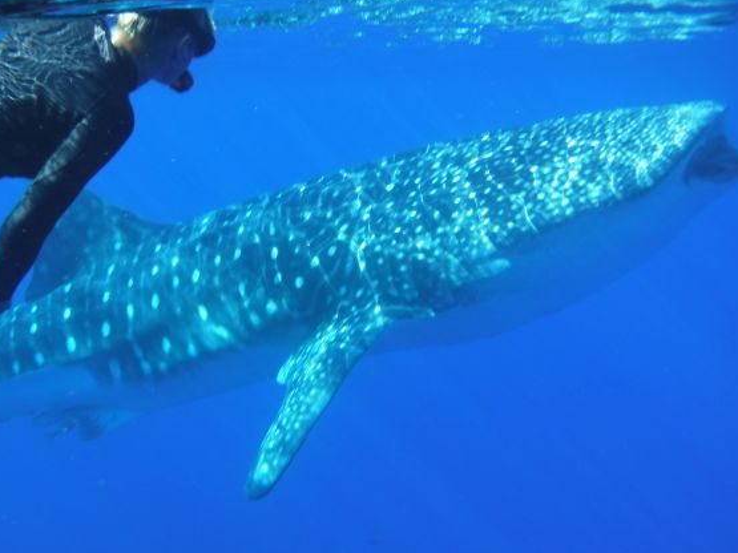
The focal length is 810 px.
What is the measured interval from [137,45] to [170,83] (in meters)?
0.60

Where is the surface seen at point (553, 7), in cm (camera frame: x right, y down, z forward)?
(454, -664, 2009)

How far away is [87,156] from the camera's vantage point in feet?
13.2

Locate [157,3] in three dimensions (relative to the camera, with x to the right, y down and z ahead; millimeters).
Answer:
(-2999, -3880, 11171)

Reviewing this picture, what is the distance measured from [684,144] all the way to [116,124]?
5076mm

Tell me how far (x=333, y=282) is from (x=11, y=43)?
4.21 m

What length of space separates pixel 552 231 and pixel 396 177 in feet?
6.65

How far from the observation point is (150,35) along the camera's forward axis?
447 cm

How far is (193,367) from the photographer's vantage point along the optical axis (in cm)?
907

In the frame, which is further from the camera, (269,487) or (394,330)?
(394,330)

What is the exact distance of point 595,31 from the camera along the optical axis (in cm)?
2614

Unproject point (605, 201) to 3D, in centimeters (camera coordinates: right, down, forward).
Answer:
(215, -69, 750)

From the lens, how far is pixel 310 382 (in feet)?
23.5

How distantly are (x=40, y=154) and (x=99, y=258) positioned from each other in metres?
5.24

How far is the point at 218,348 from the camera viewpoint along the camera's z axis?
8843 mm

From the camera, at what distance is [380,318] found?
25.7 feet

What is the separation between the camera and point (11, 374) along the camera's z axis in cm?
914

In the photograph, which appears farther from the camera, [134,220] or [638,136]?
[134,220]

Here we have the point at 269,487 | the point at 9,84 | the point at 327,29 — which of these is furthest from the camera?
the point at 327,29

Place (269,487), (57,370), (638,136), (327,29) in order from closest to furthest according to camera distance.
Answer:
(269,487)
(638,136)
(57,370)
(327,29)

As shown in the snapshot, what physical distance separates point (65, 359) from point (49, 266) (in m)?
1.26

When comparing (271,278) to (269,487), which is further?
(271,278)

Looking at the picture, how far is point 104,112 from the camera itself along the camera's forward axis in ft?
13.8
